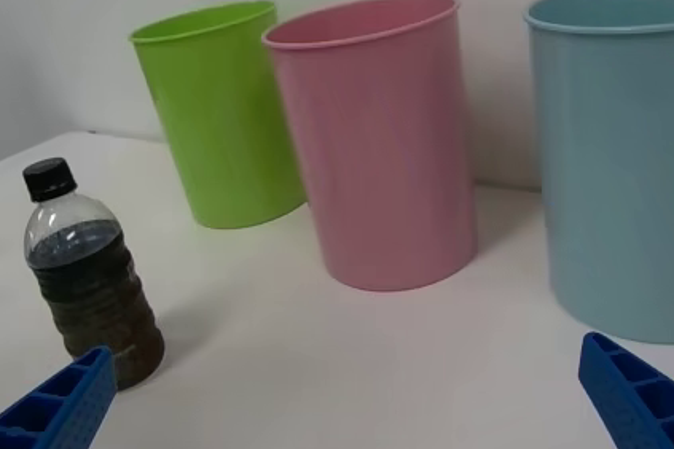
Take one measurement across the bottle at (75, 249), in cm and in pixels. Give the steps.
Real size ≈ 18.5 cm
Endpoints: (36, 162), (136, 383)
Apparent size = √((136 − 36)² + (383 − 162)²) = 243 px
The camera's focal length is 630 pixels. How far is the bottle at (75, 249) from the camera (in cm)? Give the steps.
Distance from the camera = focal length × real size / apparent size = 630 × 18.5 / 243 = 48.0 cm
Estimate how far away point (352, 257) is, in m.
0.542
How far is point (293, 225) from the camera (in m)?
0.685
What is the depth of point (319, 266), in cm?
60.0
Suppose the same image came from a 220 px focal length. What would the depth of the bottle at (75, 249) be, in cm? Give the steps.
Distance from the camera = focal length × real size / apparent size = 220 × 18.5 / 243 = 16.7 cm
